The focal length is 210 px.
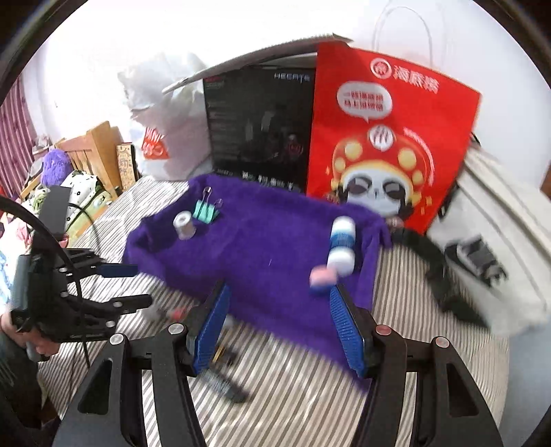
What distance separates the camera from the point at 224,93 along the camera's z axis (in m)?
0.299

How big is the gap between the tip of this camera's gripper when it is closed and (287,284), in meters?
0.141

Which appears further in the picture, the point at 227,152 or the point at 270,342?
the point at 227,152

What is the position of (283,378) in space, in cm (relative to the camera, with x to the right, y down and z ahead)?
(0.3, 15.6, 19.1)

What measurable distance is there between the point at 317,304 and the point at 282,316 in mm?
44

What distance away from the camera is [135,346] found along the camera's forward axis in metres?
0.063

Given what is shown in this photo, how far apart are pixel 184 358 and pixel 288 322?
18.6cm

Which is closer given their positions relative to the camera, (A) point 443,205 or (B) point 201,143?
(A) point 443,205

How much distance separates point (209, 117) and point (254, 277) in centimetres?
30.6

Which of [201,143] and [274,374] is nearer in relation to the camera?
[274,374]

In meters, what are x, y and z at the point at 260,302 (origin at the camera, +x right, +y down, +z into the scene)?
(-0.024, 0.084, 0.251)

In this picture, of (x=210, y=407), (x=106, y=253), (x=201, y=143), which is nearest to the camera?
(x=210, y=407)

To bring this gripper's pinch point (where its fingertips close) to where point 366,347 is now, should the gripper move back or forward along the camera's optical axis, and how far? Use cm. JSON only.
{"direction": "back", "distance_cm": 6.3}

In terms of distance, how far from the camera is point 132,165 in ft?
2.159

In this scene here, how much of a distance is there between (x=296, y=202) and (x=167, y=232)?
0.715 ft

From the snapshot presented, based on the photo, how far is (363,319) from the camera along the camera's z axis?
0.081 m

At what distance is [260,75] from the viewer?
25.8cm

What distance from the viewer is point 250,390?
7.10 inches

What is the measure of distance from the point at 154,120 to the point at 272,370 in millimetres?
426

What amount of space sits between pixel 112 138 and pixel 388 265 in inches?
41.49

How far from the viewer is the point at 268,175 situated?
39.2cm

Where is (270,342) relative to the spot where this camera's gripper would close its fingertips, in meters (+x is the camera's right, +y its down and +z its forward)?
(-0.012, 0.088, 0.090)

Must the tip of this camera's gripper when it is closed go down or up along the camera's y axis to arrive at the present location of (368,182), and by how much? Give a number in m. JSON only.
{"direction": "up", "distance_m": 0.114}

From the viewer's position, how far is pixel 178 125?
0.327m

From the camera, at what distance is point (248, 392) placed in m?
0.178

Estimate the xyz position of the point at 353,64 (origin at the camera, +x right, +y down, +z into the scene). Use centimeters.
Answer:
(9.2, -21.2, 18.9)

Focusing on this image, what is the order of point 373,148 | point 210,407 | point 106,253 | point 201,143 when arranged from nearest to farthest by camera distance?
point 210,407 → point 373,148 → point 106,253 → point 201,143
